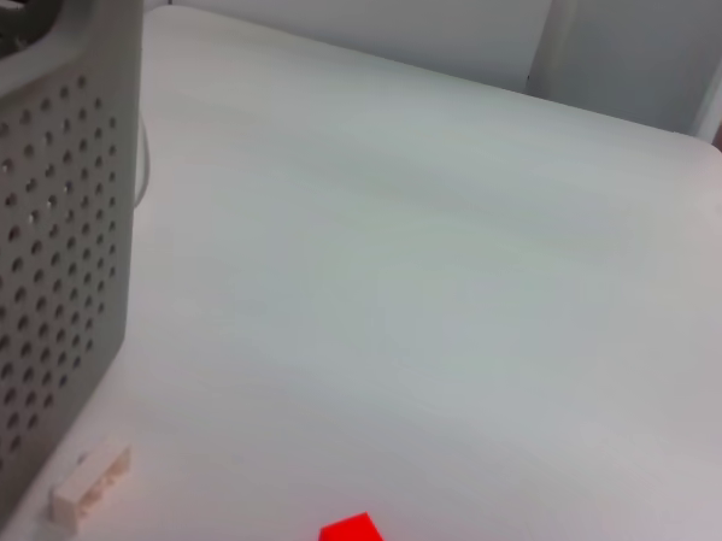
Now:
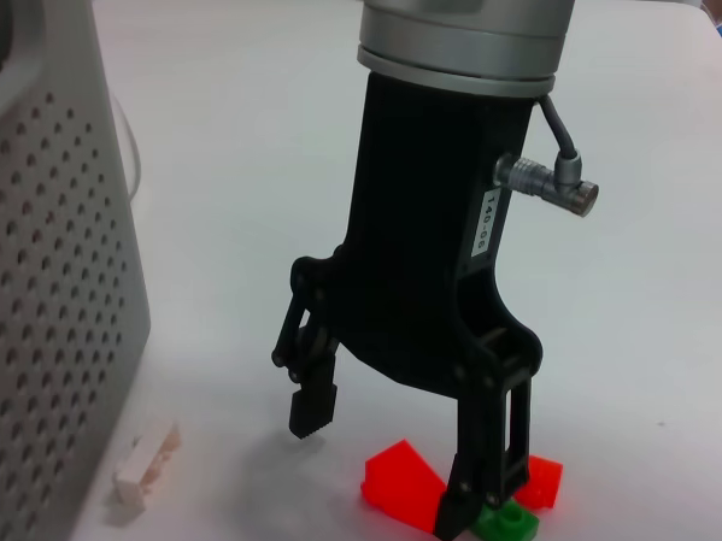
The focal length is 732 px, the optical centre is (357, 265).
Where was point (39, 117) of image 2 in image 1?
[66, 97]
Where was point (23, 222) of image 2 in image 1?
[24, 199]
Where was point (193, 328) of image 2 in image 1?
[167, 352]
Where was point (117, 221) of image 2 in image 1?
[117, 223]
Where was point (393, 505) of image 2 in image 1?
out of view
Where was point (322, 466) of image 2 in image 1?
[273, 524]
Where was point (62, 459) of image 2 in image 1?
[2, 460]
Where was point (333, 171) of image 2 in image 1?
[338, 225]
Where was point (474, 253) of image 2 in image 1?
moved
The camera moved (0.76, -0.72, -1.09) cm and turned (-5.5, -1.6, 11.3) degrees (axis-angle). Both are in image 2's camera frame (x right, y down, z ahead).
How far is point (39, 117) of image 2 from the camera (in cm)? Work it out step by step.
Match in image 1: (66, 97)
Lens distortion: small
Corrected for the turn = (66, 97) rotated by (5.5, 1.6, -11.3) degrees = (49, 84)
Disparity in y = 84 - 117 = -33 px
Pixels from centre = 84 - 265 = -181 px
Depth = (focal length × move down - pixels from centre × move ahead) / disparity = (732 × (-0.72) - (-181) × (-1.09)) / (-33) = (-527.04 - 197.29) / (-33) = -724.33 / (-33) = 21.9 cm
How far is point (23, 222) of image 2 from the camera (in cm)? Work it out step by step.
Match in image 1: (24, 199)
Lens distortion: small
Corrected for the turn = (24, 199) rotated by (5.5, 1.6, -11.3) degrees = (32, 194)
Disparity in y = 194 - 222 = -28 px
Pixels from centre = 194 - 265 = -71 px
Depth = (focal length × move down - pixels from centre × move ahead) / disparity = (732 × (-0.72) - (-71) × (-1.09)) / (-28) = (-527.04 - 77.39) / (-28) = -604.43 / (-28) = 21.6 cm
